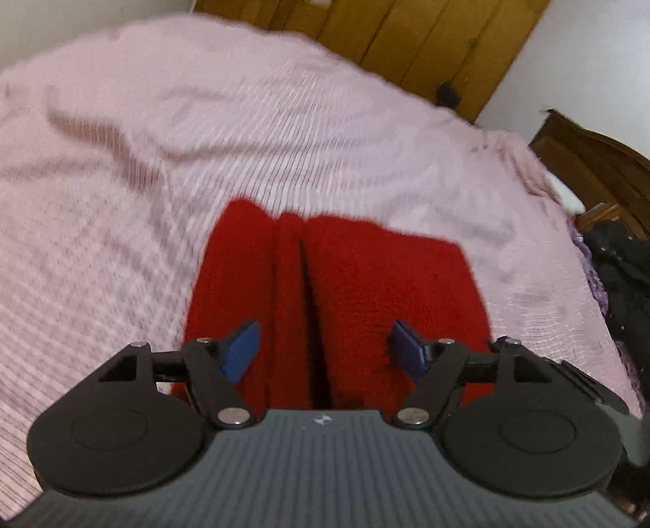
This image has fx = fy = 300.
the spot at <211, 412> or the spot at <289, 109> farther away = the spot at <289, 109>
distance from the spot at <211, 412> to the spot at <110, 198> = 242 millimetres
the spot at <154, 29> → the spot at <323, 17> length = 2019 millimetres
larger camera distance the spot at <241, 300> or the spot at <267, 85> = the spot at <267, 85>
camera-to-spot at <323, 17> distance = 2021 millimetres
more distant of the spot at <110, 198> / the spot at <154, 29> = the spot at <154, 29>
